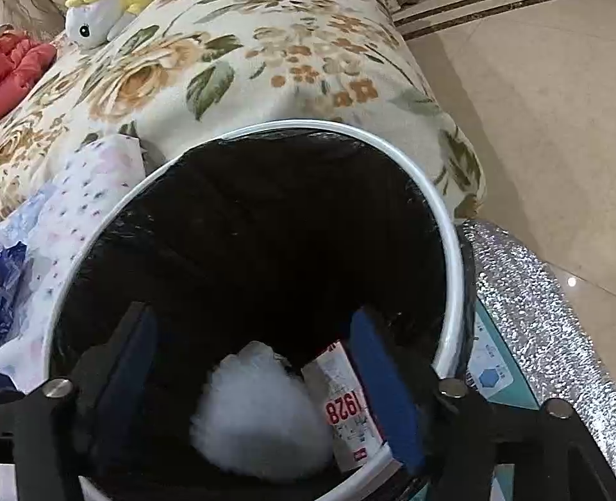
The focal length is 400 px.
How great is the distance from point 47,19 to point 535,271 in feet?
6.004

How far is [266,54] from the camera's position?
359 mm

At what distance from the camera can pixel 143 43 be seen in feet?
1.470

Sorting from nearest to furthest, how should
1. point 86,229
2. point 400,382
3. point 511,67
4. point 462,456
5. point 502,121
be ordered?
point 462,456 < point 400,382 < point 86,229 < point 502,121 < point 511,67

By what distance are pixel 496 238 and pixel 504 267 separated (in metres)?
0.043

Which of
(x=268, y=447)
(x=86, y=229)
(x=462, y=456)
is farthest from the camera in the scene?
(x=86, y=229)

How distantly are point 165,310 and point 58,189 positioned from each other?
0.249 metres

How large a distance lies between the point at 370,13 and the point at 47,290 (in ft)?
1.790

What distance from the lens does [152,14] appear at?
1.729ft

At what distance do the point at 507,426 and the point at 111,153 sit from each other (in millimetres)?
410

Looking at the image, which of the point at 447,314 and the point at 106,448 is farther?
the point at 447,314

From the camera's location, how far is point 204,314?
0.252 meters

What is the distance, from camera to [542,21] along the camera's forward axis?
0.945m

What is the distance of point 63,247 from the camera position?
0.964 ft

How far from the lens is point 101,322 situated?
0.200m

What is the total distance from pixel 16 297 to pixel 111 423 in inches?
11.64

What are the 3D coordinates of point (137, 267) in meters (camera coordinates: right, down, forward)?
(-0.103, 0.012, 0.224)

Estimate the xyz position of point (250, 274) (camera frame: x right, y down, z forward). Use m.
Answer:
(-0.037, 0.016, 0.259)

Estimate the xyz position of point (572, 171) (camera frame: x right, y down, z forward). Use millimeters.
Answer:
(543, -138, 658)

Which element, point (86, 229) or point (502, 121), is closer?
point (86, 229)

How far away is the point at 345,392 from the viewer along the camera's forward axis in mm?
228

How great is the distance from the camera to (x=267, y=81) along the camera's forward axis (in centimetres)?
35.5

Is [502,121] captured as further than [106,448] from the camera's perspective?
Yes
